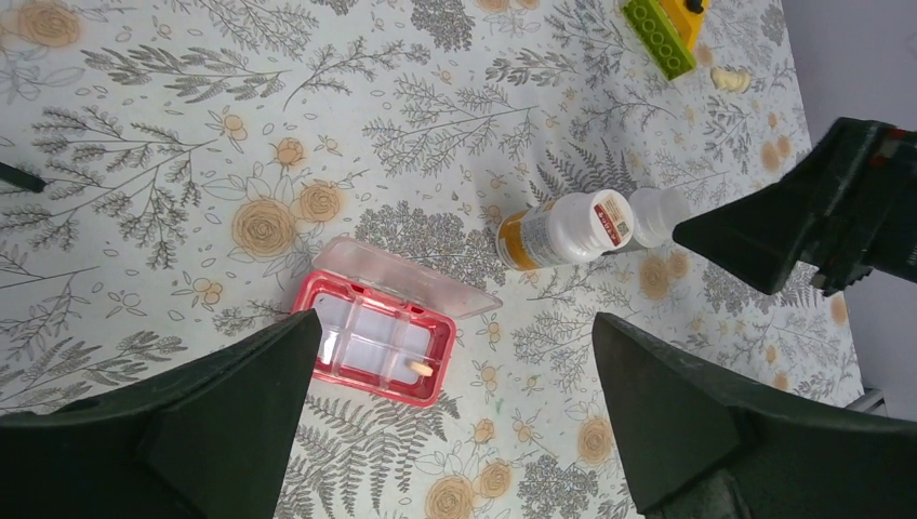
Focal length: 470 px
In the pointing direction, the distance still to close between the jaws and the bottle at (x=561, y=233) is 13.6 cm.
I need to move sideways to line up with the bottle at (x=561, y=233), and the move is 7.0 cm to the right.
